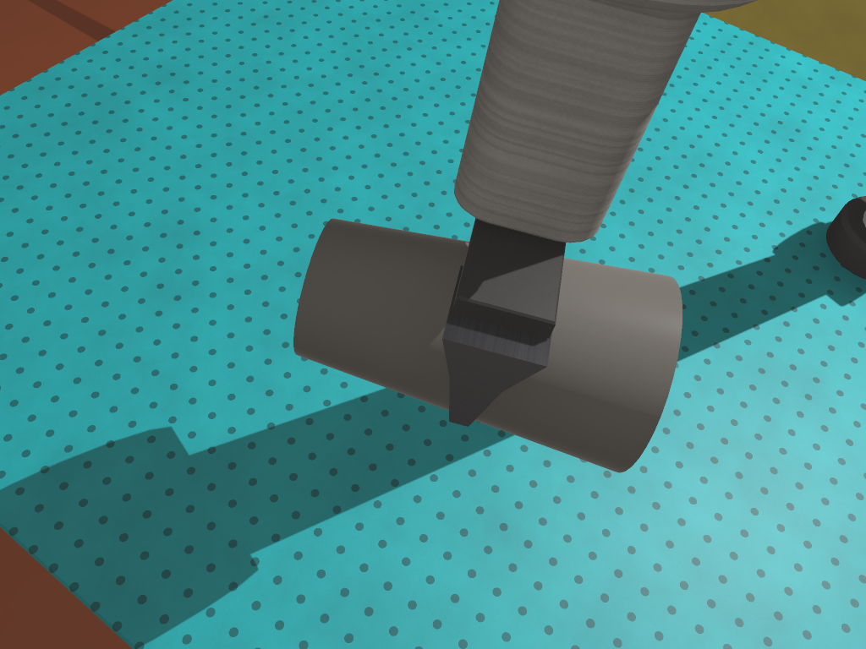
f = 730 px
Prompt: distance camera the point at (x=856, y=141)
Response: 31.4 inches

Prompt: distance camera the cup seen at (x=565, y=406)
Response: 8.5 inches

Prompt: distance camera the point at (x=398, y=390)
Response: 9.2 inches

